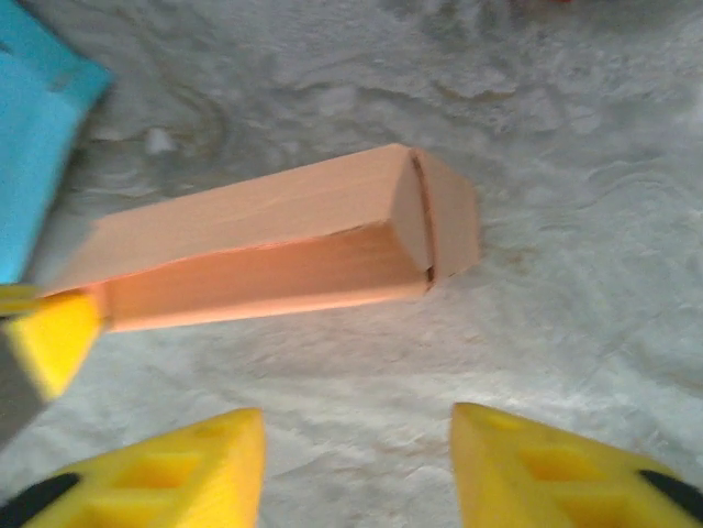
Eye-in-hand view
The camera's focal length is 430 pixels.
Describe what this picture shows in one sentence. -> A long tan cardboard object lies on a grey marbled surface, with yellow gripper jaws at the bottom, another yellow-tipped item touching its left end and part of a blue object at the upper left.
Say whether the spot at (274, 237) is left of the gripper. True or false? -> True
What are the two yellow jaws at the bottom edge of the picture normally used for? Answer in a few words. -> gripping and picking up objects
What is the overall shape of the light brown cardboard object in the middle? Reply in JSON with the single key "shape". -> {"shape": "long and narrow"}
